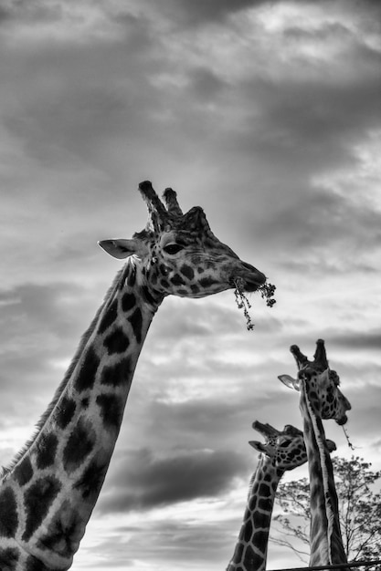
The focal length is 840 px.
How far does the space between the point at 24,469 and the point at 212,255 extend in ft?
8.68

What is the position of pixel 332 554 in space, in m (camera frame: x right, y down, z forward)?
(1.91, 3.63, 11.27)

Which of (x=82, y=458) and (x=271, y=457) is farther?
(x=271, y=457)

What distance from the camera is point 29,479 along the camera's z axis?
750cm

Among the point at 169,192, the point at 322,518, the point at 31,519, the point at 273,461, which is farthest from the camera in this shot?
the point at 273,461

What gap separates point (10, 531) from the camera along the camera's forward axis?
730 cm

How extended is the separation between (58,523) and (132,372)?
61.0 inches

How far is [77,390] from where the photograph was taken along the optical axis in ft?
25.4

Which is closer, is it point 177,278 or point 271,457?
point 177,278

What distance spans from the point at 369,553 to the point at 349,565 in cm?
2044

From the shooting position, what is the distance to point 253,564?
14.2 m

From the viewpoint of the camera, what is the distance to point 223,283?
25.5 ft

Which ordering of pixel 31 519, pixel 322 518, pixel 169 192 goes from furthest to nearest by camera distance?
pixel 322 518, pixel 169 192, pixel 31 519

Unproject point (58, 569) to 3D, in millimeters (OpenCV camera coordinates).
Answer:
(-1128, 2441, 7160)

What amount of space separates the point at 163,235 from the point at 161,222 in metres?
0.26

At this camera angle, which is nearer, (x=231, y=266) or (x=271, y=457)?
(x=231, y=266)

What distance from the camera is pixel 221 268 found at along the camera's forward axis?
25.6 feet

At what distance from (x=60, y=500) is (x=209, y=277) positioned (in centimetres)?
241

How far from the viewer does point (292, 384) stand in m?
15.2

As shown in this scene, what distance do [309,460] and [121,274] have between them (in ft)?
20.1

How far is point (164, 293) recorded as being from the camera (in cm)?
827

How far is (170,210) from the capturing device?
901cm

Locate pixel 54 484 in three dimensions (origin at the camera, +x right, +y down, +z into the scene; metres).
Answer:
(-1.20, 1.76, 7.38)
